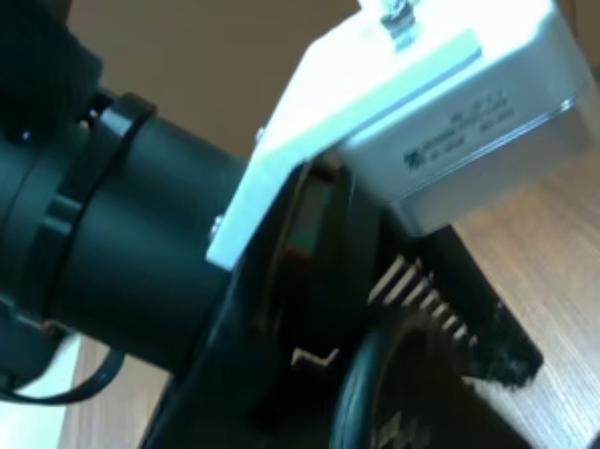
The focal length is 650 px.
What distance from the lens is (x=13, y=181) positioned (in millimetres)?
136

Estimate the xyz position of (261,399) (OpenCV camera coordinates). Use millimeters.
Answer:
(-7, 35, 127)

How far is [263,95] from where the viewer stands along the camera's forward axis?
821mm

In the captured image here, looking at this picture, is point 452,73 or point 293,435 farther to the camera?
point 293,435

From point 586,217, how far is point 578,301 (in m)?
0.120

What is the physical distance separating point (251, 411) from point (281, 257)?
3.2 cm

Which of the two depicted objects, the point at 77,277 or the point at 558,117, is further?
the point at 77,277

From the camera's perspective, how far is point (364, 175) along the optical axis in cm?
12.0

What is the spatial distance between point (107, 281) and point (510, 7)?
0.307 ft

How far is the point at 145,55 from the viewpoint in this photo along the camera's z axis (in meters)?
0.782

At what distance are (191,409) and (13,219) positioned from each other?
0.053m

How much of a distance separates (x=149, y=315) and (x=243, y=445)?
0.111 feet

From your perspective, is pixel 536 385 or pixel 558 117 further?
pixel 536 385

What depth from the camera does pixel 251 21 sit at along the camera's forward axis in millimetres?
780

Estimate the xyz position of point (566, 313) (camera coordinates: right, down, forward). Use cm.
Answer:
(21.8, 7.2, 51.0)

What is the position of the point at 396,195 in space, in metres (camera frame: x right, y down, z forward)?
(0.018, -0.005, 0.122)

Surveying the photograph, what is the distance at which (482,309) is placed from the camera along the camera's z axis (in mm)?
183

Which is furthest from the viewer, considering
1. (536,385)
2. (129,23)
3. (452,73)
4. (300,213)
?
(129,23)

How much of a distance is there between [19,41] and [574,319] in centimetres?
47.6

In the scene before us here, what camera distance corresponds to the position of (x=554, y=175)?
67.7cm

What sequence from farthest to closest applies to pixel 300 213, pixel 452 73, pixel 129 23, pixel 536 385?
1. pixel 129 23
2. pixel 536 385
3. pixel 300 213
4. pixel 452 73

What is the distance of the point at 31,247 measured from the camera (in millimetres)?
136

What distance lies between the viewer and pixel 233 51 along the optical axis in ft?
2.601
